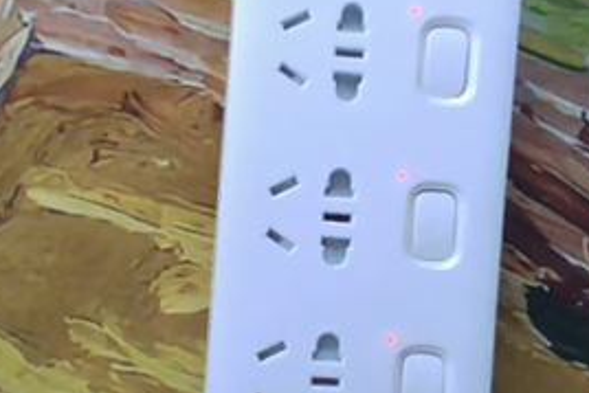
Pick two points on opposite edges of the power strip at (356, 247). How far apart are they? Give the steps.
True size ≈ 7.2 cm
Opposite edges: (218, 237), (500, 258)
Apparent size = √((500 − 218)² + (258 − 237)²) = 283 px
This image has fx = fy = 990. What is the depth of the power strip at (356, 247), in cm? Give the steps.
Distance = focal length × true size / apparent size = 990 × 7.2 / 283 = 25.2 cm
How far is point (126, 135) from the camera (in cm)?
27.4
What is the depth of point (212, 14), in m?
0.275
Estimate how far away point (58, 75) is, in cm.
27.3
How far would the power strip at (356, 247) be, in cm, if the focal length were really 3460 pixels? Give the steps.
Distance = focal length × true size / apparent size = 3460 × 7.2 / 283 = 88.0 cm
